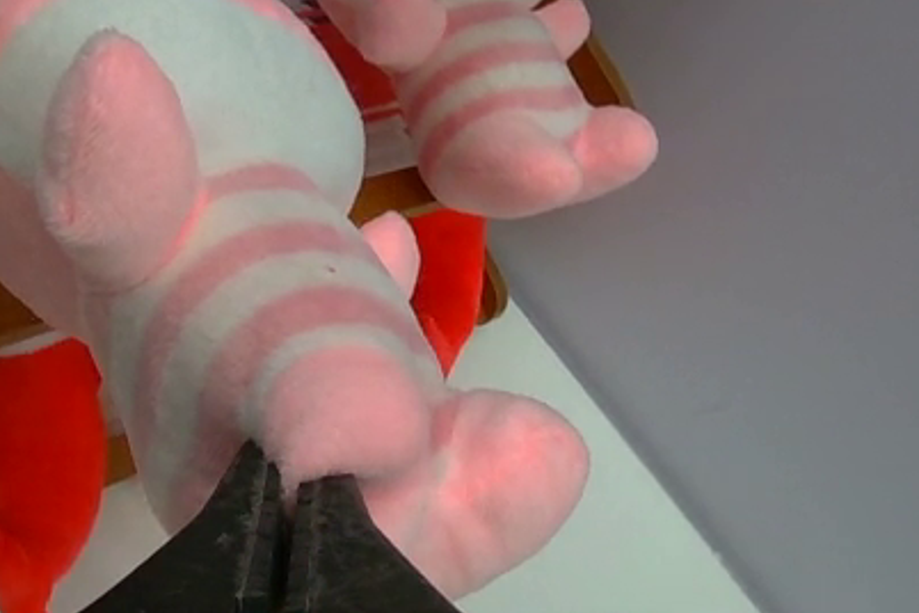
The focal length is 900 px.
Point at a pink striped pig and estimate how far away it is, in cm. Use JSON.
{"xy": [136, 131], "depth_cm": 13.5}
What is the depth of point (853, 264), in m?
0.445
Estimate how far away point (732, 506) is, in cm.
59.0
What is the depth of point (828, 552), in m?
0.561
